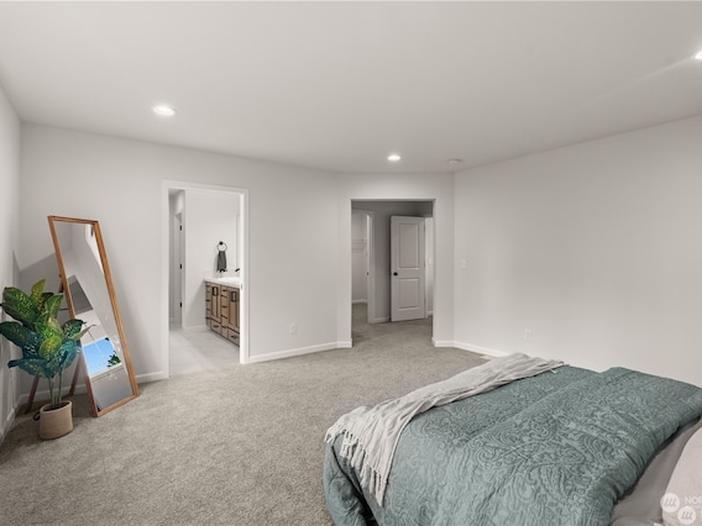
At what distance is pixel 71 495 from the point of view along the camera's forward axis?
206 cm

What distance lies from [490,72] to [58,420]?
12.4ft

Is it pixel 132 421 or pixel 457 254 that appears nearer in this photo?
pixel 132 421

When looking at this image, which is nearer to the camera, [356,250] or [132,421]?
[132,421]

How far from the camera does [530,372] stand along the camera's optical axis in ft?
7.05

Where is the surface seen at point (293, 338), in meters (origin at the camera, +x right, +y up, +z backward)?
(-0.73, -0.97, -4.86)

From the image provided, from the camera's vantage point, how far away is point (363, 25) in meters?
1.94

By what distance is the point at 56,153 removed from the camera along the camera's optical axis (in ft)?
11.4

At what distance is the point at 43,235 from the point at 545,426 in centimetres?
409

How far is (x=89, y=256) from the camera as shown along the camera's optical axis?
3.47m

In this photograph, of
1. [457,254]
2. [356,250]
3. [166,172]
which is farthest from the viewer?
[356,250]

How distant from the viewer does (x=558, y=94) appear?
107 inches

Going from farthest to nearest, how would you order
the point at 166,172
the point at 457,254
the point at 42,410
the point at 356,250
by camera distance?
the point at 356,250
the point at 457,254
the point at 166,172
the point at 42,410

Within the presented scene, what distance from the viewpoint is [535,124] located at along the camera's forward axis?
3.33 metres

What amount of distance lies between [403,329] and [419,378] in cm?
265

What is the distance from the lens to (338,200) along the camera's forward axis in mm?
5246

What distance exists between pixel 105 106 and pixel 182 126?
586mm

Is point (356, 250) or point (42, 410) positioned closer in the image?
point (42, 410)

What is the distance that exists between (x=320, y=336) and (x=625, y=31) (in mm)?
4275

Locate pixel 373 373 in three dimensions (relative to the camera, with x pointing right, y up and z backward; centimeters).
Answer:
(25, -121, -410)

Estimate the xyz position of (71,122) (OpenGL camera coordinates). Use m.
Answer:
(-2.43, 1.22, -3.36)

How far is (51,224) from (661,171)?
5.30 meters

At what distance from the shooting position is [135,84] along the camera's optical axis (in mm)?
2619
